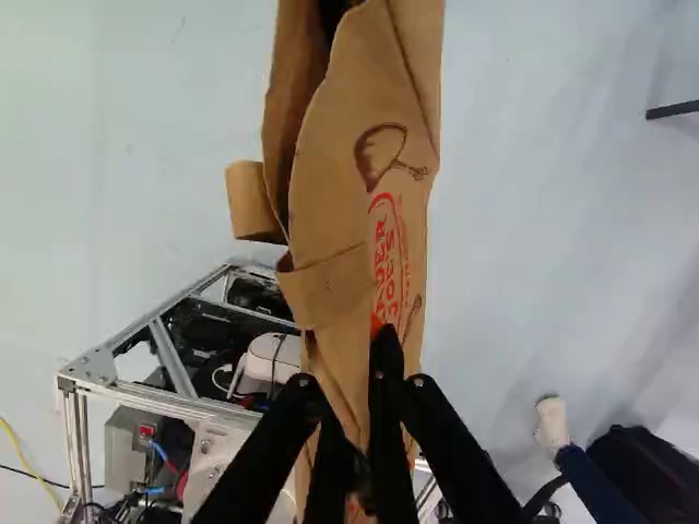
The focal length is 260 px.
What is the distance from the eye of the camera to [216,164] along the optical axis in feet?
2.449

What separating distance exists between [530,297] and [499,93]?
0.654 meters

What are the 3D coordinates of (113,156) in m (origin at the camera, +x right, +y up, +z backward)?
(-0.703, 0.330, -0.726)

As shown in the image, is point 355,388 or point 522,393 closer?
point 355,388

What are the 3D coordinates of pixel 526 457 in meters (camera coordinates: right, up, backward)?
(0.771, -0.859, -1.193)

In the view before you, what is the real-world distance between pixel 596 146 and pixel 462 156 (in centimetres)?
40.5

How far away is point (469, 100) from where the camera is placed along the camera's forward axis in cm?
71.4

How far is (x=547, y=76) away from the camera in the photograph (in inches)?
27.49

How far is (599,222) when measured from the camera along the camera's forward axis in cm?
83.8

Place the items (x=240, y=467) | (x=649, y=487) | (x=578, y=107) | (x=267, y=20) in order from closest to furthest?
(x=240, y=467) → (x=267, y=20) → (x=578, y=107) → (x=649, y=487)

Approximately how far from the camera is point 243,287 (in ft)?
2.464

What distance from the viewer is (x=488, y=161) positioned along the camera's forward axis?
767mm

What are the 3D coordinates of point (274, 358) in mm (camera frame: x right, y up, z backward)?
(-145, -147, -444)

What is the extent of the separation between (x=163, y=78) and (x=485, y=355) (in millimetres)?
1335

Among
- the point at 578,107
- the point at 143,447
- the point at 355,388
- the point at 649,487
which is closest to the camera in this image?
the point at 355,388

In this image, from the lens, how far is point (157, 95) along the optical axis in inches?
26.86

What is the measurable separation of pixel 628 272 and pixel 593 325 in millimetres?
222

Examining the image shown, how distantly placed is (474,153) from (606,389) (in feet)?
3.726

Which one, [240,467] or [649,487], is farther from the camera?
[649,487]

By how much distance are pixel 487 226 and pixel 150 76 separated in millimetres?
1041

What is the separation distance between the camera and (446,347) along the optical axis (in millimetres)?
977

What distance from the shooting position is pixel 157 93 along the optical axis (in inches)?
26.80

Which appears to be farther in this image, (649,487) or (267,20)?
(649,487)
